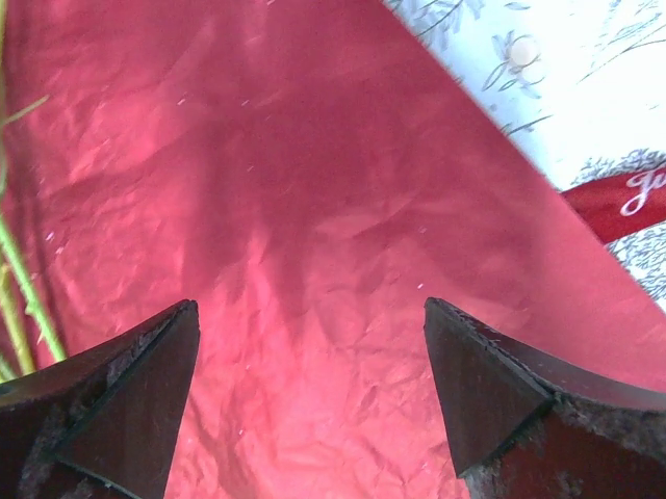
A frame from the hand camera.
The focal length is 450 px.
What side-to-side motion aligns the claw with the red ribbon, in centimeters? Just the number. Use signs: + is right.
10.9
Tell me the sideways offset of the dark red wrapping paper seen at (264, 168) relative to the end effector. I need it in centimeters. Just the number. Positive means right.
-1.9
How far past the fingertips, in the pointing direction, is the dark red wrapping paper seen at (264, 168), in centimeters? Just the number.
6.2
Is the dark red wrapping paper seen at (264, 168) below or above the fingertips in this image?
above
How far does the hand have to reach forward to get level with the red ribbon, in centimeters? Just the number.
3.3
